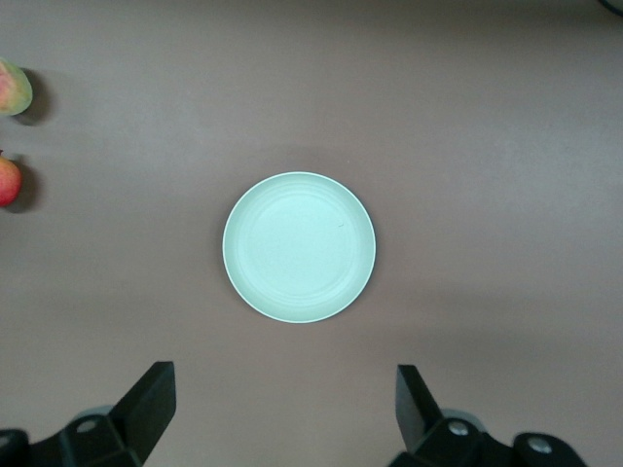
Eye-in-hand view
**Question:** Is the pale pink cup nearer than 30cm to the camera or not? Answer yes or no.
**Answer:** I'd need a view that shows the pale pink cup, and this one doesn't.

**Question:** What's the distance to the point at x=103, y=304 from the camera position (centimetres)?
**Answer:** 59.7cm from the camera.

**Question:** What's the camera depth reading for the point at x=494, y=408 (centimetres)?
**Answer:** Maybe 60.2cm.

